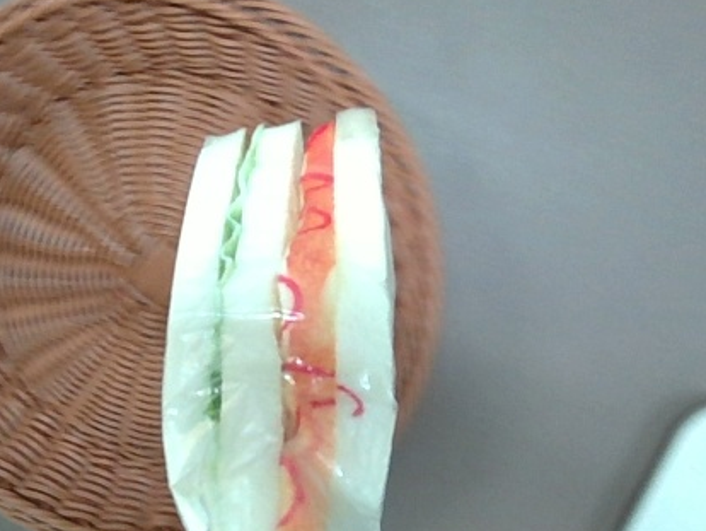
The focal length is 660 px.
Tell me the distance between the camera and point (655, 229). Use cm.
36.9 centimetres
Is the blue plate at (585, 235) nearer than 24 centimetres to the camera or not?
not in the image
Where along the depth axis is the sandwich at (292, 391), counting from the camera? Use cm.
12.9 centimetres
Where in the image can you see the basket?
(36, 274)
